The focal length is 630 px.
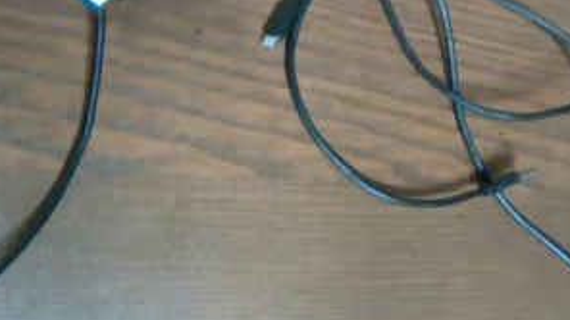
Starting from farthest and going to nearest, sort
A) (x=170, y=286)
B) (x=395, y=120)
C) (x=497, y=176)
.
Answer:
(x=497, y=176)
(x=395, y=120)
(x=170, y=286)

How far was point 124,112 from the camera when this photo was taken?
0.291 meters

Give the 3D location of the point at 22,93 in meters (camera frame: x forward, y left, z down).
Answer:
(0.275, 0.114, -0.029)

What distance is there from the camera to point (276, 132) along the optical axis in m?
0.321

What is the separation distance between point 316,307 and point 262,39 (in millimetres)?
140

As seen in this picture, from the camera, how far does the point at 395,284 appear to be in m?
0.343

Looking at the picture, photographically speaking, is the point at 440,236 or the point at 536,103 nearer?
the point at 440,236

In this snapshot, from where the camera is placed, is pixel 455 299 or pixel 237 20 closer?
pixel 237 20

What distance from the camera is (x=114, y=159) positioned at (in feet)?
0.947

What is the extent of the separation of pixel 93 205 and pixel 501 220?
23.6 cm

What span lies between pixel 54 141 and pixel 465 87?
231 mm

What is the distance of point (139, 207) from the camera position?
0.956 feet

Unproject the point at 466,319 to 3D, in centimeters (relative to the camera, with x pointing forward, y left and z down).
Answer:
(36.1, -10.6, 9.2)

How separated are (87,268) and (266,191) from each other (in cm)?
9.2

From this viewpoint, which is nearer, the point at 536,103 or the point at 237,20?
the point at 237,20

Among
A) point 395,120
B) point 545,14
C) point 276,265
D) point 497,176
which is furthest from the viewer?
point 545,14

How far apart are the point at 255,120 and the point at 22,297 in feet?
0.439

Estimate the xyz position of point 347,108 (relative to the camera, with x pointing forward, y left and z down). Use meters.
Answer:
(0.338, -0.034, -0.028)

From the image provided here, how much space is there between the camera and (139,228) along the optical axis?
291mm

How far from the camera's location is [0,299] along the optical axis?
266 millimetres

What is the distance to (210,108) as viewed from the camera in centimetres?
30.8

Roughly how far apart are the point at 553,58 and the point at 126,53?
0.894 feet

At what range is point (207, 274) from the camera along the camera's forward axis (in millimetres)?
302
